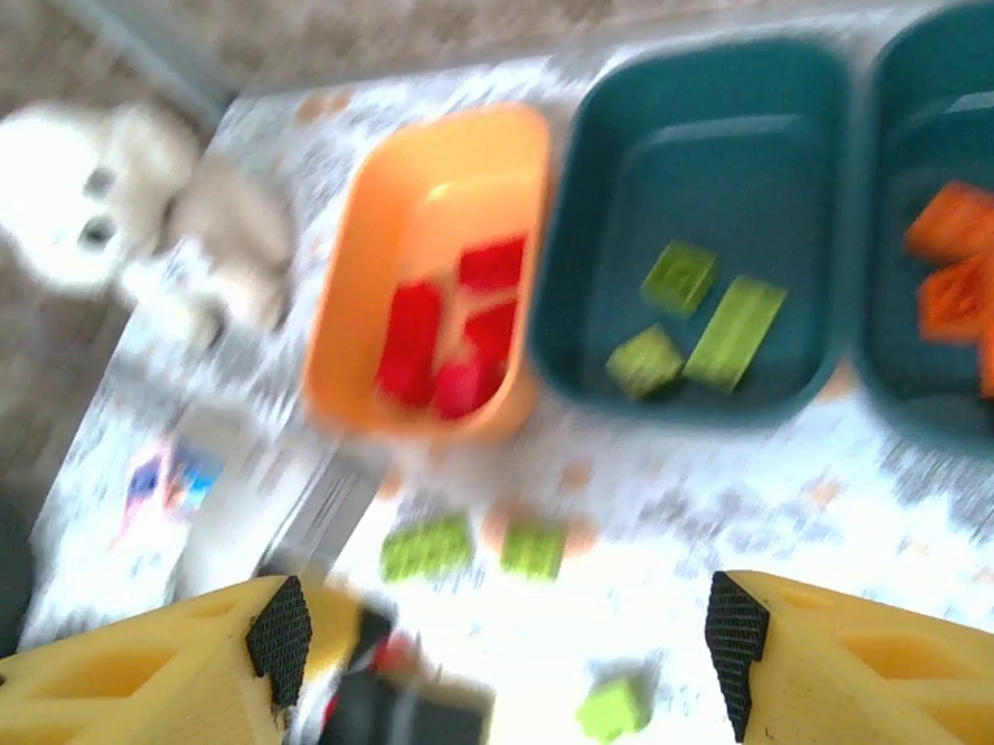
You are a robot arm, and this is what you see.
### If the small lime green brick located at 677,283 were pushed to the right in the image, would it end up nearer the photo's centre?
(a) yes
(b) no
b

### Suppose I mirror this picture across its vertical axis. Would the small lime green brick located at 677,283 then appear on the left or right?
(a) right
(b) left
b

